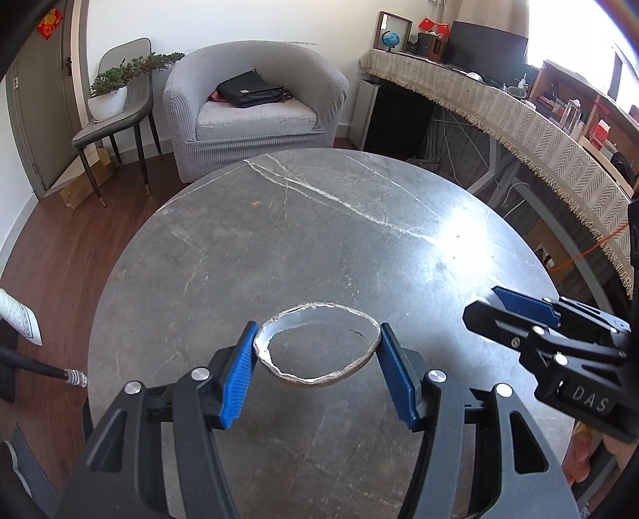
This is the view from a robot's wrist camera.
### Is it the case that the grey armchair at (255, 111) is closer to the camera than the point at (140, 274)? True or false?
false

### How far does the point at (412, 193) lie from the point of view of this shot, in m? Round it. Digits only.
0.27

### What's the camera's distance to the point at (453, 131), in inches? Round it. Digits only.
47

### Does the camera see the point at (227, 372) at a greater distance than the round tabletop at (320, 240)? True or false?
false

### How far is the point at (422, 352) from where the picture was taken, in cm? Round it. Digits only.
15

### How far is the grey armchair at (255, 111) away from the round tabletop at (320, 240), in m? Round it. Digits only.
0.89

